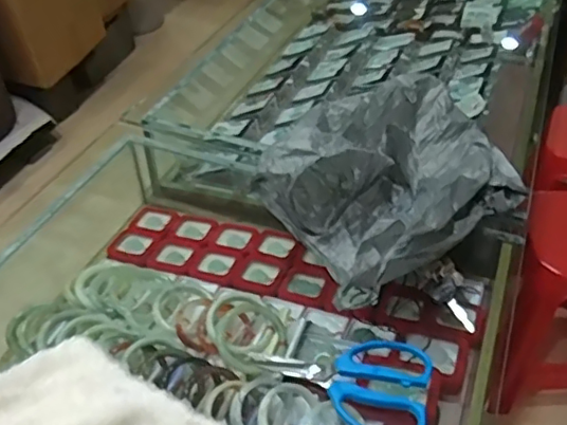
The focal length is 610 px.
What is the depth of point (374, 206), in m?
0.701
